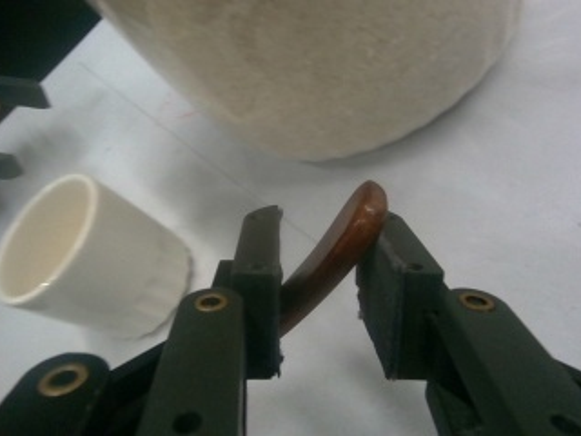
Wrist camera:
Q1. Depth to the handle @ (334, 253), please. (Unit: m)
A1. 0.091

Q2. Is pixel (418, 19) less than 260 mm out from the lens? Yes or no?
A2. yes

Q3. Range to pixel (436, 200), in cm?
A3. 16.6

